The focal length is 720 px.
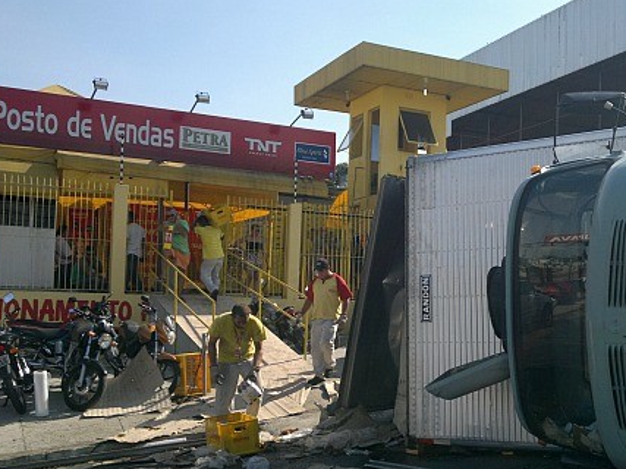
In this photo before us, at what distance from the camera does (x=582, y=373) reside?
14.6ft

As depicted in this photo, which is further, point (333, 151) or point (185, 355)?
point (333, 151)

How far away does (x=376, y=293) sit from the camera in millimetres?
7806

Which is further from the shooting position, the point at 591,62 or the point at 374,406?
the point at 591,62

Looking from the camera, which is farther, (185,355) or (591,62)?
(591,62)

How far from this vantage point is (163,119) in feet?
57.8

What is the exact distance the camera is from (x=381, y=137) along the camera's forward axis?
17.8 meters

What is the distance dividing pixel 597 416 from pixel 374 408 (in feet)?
13.7

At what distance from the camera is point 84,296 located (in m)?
13.2

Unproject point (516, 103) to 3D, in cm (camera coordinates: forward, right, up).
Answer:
(2539, 722, 465)

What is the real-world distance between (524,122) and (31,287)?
19979 millimetres

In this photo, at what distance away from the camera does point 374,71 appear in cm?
1689

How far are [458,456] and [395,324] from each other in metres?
1.70

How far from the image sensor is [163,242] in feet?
45.9

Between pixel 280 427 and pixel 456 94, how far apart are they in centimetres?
1227

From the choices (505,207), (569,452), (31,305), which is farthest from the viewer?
(31,305)

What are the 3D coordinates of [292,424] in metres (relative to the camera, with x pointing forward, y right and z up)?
(8.71, -0.25, -2.30)

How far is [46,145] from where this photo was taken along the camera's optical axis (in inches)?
657

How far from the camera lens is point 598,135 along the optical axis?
6140 millimetres

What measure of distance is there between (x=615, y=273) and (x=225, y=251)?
11752 mm

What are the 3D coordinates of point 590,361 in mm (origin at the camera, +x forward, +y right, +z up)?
(4120, 1625, -743)

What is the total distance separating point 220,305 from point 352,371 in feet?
19.6

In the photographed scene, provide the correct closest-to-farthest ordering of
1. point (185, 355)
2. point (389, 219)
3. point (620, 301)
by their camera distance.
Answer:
point (620, 301) → point (389, 219) → point (185, 355)
